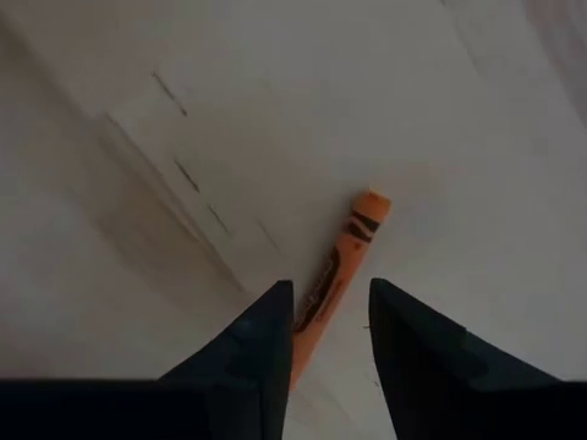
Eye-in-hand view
- How far to go forward till I'm level with the orange crayon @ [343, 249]? [metres] Answer in JSON.
- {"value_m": 0.010}
- how much up/down does the arm need to go, in the end effector's frame, to face the orange crayon straight on
[metres] Answer in JSON. Use signs: + is down.
- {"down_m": -0.007}
- How far left/right must the TCP travel to sit in line with the orange crayon? [metres] Answer in JSON. Positive means right.
- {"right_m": 0.003}
